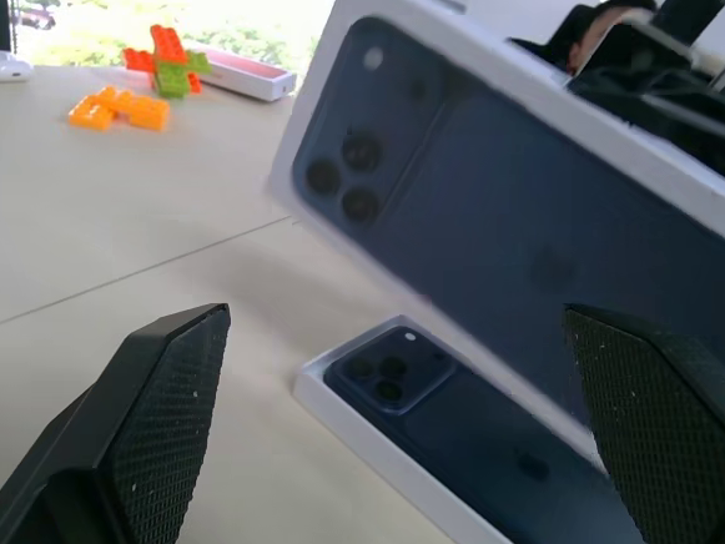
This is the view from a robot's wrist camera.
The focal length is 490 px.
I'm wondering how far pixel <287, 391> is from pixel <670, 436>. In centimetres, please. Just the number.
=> 19.5
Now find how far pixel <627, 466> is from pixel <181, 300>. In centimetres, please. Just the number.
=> 24.2
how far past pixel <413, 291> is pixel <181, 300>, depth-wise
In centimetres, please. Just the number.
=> 7.0
